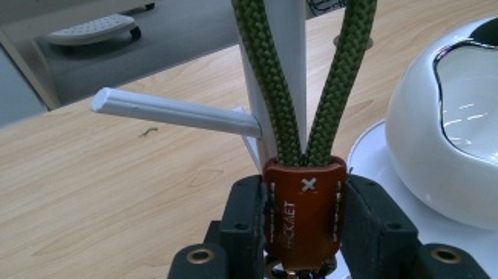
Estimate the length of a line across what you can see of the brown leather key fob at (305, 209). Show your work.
Physical size ≈ 3.0 cm
Endpoints: (305, 168), (307, 269)
Apparent size = sqrt((307 - 305)^2 + (269 - 168)^2) = 101 px
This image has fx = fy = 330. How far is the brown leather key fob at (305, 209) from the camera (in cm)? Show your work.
Distance from the camera = focal length * physical size / apparent size = 330 * 3.0 / 101 = 9.8 cm
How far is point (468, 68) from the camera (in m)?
0.23
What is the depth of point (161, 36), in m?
1.74
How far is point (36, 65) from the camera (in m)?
1.33
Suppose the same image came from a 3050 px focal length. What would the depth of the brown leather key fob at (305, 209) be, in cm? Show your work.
Distance from the camera = focal length * physical size / apparent size = 3050 * 3.0 / 101 = 90.6 cm
